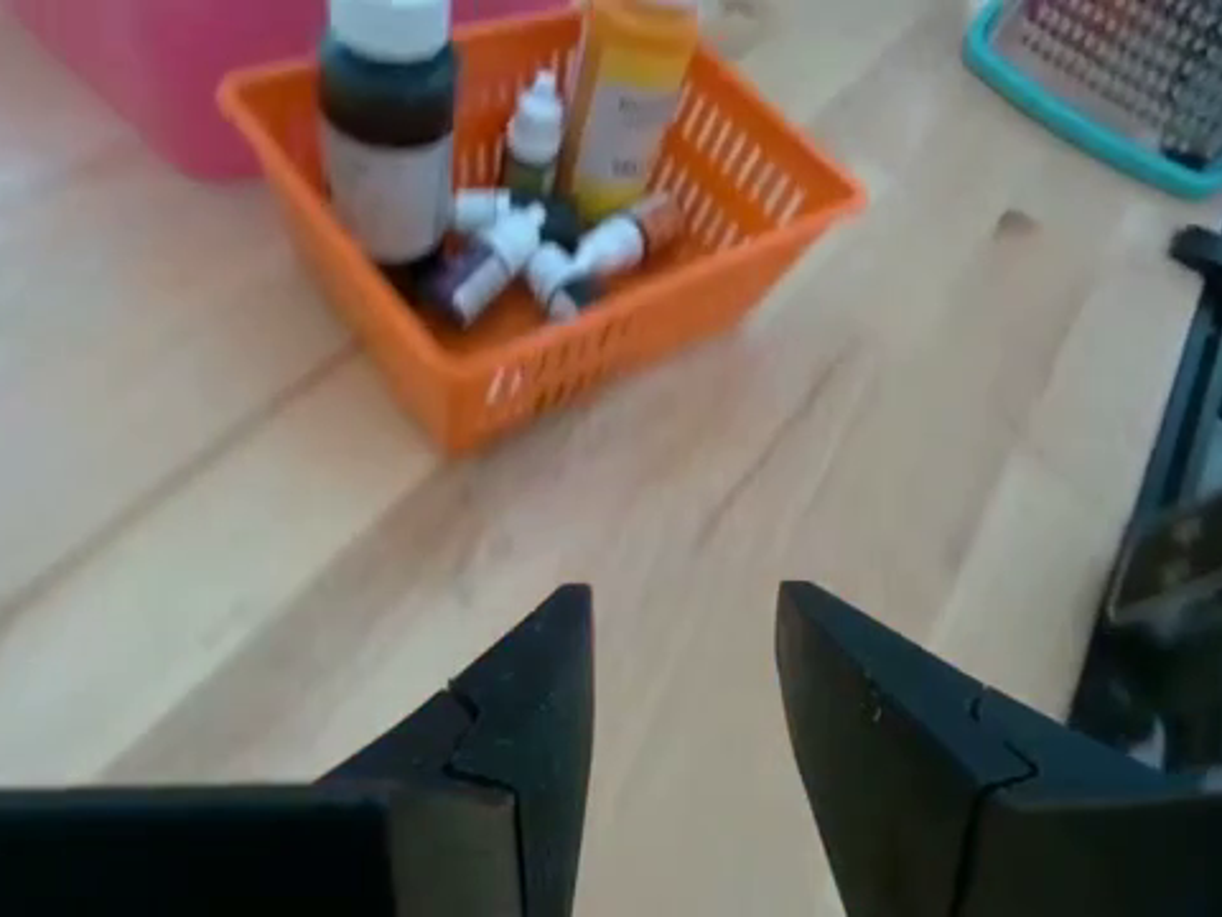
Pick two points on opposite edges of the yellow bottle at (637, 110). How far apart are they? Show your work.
Actual size ≈ 3.2 cm
Opposite edges: (573, 99), (673, 116)
Size in pixels = √((673 − 573)² + (116 − 99)²) = 101 px
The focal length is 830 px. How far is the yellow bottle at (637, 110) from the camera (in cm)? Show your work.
Distance from the camera = focal length × actual size / size in pixels = 830 × 3.2 / 101 = 26.3 cm
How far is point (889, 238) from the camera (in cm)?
33.6
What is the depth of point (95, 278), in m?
0.24
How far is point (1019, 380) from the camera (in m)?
0.31
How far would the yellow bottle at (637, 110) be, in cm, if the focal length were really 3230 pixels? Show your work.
Distance from the camera = focal length × actual size / size in pixels = 3230 × 3.2 / 101 = 102.3 cm
